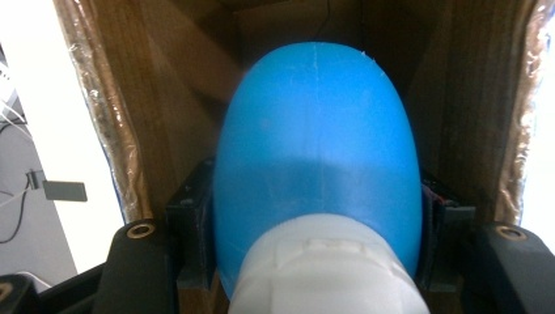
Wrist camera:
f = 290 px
the white cap @ column 323, row 268 range from camera - 2.1 in
the blue bottle @ column 316, row 157 or the spot at pixel column 13, row 106 farther away - the spot at pixel column 13, row 106
distance the blue bottle @ column 316, row 157 to the white cap @ column 323, row 268 - 1.0 in
Euclidean distance the spot at pixel column 13, row 106 to the spot at pixel column 389, row 234 - 59.7 in
the spot at pixel column 196, row 234 range from camera - 2.9 in
the spot at pixel column 389, row 234 depth - 2.8 in
